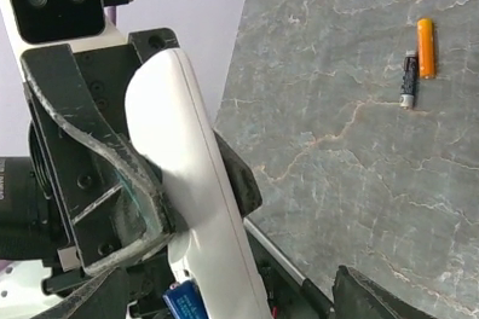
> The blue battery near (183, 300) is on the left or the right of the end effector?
Left, no doubt.
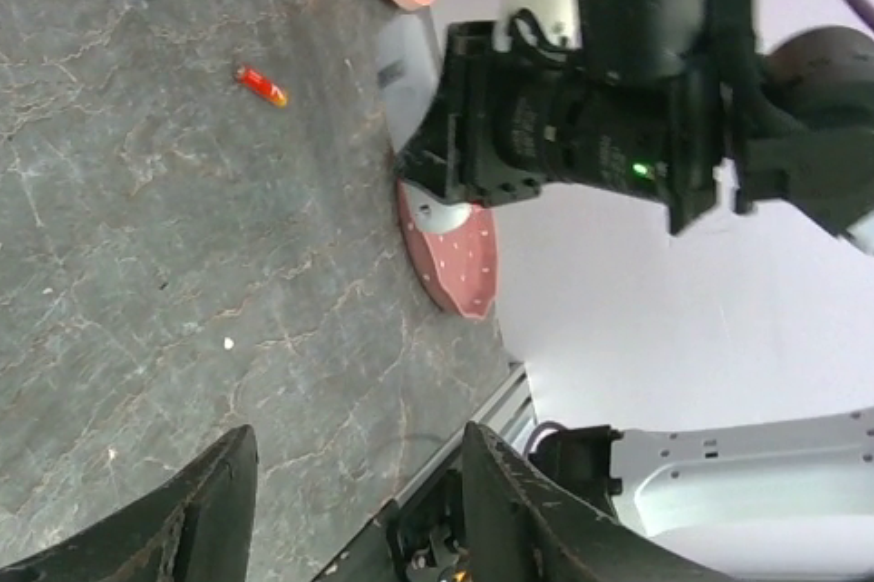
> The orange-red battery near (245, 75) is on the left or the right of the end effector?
Left, no doubt.
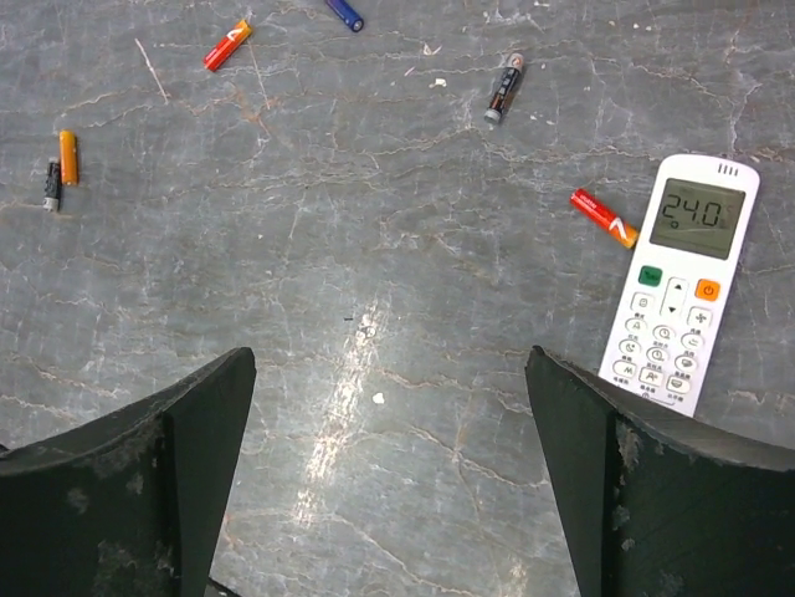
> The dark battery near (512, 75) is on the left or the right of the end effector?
Right, no doubt.
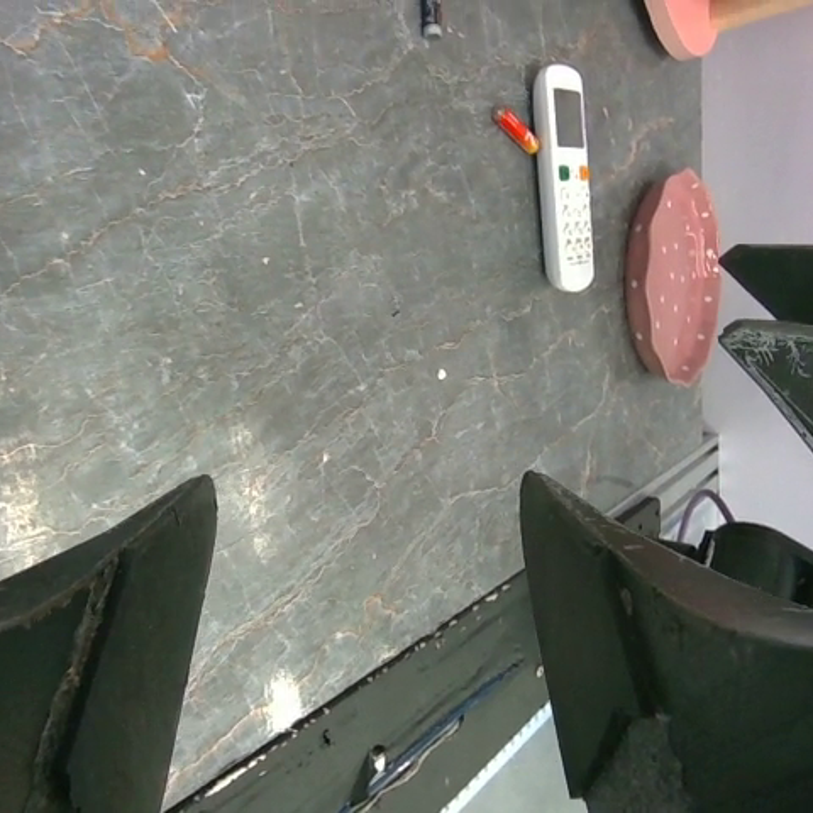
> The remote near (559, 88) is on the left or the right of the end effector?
Right, no doubt.
